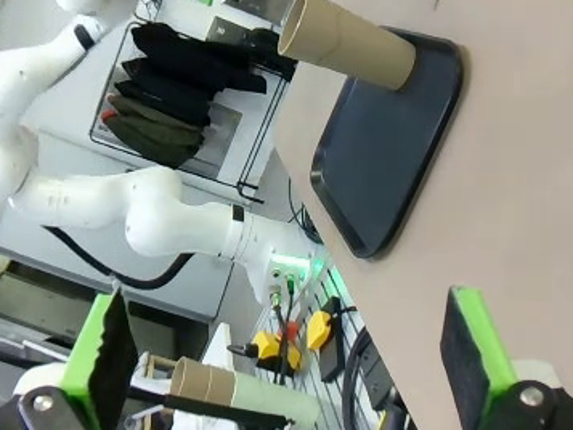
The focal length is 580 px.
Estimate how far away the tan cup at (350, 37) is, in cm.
69.0
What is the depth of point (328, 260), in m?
1.104
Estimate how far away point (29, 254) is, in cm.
431.2
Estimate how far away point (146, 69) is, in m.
4.182
